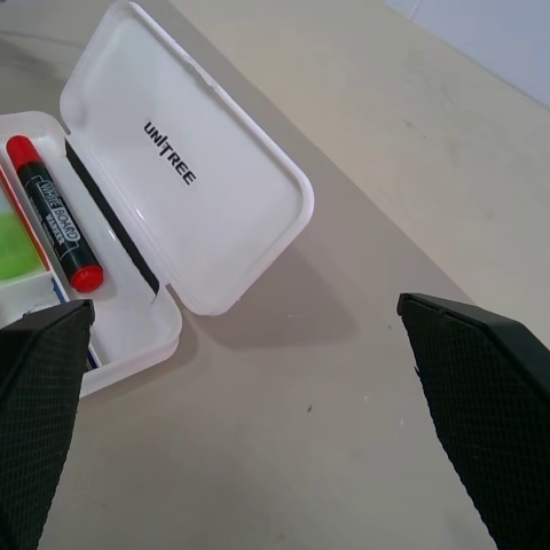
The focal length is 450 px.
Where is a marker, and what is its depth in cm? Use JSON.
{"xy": [84, 272], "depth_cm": 23.6}
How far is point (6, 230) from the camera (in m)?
0.244
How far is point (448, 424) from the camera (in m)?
0.082
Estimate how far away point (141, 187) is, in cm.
27.0
